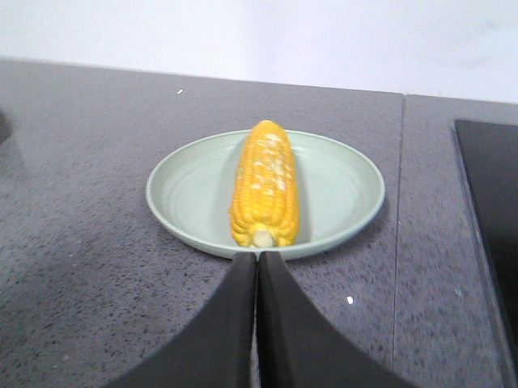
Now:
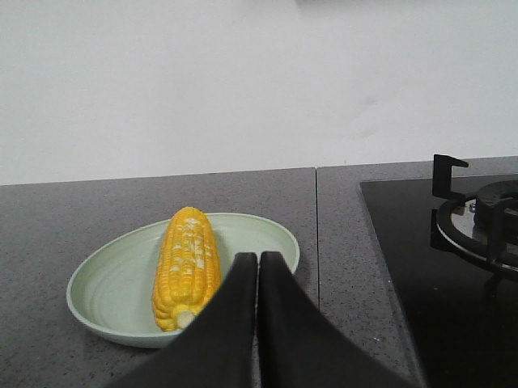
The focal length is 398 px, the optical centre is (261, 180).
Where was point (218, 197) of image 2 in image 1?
[294, 112]
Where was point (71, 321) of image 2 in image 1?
[148, 215]
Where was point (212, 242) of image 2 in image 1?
[292, 163]
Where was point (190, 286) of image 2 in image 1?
[271, 208]
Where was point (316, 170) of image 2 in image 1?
[405, 98]
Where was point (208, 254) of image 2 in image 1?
[289, 176]
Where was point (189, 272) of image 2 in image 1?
[271, 192]
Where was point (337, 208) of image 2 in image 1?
[425, 144]
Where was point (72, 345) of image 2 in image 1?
[149, 239]
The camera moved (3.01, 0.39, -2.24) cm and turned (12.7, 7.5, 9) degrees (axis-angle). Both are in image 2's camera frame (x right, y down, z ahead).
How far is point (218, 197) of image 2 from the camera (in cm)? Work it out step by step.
Match in image 1: (294, 112)
Lens distortion: small
Without the rotation = (294, 112) rotated by (-12.7, -7.5, -9) degrees = (238, 201)
Disparity in x = 238 - 218 = 20 px
Pixels from centre = 238 - 261 = -23 px
Depth = (focal length * move right - pixels from centre * move ahead) / disparity = (398 * 3.01 - (-23) * (-2.24)) / 20 = (1197.98 - 51.52) / 20 = 1146.46 / 20 = 57.3 cm
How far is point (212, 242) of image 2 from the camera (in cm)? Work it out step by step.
Match in image 1: (292, 163)
Lens distortion: small
Without the rotation = (292, 163) rotated by (-12.7, -7.5, -9) degrees = (244, 251)
Disparity in x = 244 - 212 = 32 px
Pixels from centre = 244 - 261 = -17 px
Depth = (focal length * move right - pixels from centre * move ahead) / disparity = (398 * 3.01 - (-17) * (-2.24)) / 32 = (1197.98 - 38.08) / 32 = 1159.9 / 32 = 36.2 cm
